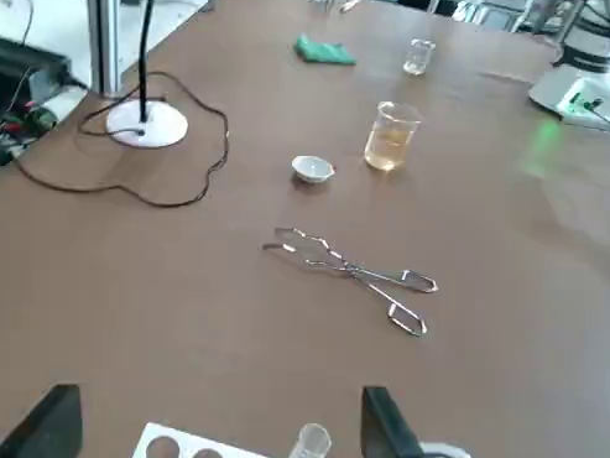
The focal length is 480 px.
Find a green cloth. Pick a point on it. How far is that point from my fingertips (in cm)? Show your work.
Where the fingertips would meet: pixel (224, 392), depth: about 15.6 cm
Green cloth: pixel (312, 51), depth: about 121.8 cm
Ahead = object depth - fingertip depth = 121.8 - 15.6 = 106.2 cm
Right of the fingertips: about 16.8 cm
Down from the fingertips: about -52.3 cm
Total distance = sqrt(ahead^2 + right^2 + down^2) = sqrt(106.2^2 + 16.8^2 + (-52.3)^2) = 119.6 cm
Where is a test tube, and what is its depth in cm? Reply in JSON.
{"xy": [312, 446], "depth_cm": 28.9}
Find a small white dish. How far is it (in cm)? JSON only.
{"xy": [312, 168], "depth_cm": 78.7}
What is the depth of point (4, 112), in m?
0.78
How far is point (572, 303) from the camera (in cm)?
66.1
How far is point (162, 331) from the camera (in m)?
0.53
